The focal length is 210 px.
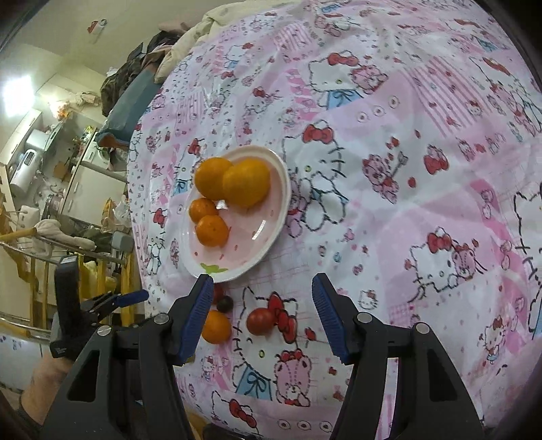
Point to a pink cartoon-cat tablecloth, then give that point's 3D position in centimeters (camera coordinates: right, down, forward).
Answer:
(407, 169), at (14.2, -5.5, 16.6)

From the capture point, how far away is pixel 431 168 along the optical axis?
0.487 feet

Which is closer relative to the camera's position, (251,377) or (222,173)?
(251,377)

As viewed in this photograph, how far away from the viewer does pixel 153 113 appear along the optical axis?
0.478 metres

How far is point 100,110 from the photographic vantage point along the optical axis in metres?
1.946

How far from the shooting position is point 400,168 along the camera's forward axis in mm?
169

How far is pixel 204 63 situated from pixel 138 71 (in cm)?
40.3

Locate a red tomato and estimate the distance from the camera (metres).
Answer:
(258, 322), 0.199 metres

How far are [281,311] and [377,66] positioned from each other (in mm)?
328

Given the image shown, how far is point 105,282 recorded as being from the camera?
1.410 metres

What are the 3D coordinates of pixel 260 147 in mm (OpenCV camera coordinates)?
(-3, -105, 270)

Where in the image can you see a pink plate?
(271,234)

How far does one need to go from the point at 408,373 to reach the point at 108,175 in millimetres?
2948

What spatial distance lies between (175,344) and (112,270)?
2361mm

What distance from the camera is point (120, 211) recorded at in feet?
5.614

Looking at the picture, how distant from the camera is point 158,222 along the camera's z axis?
37.7 cm

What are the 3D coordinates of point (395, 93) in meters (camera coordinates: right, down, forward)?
(0.151, -0.151, 0.168)

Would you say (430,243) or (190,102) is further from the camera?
(190,102)

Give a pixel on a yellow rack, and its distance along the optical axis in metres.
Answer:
[101,271], 1.270 metres

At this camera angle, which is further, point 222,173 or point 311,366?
point 222,173

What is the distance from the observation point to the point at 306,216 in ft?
0.717
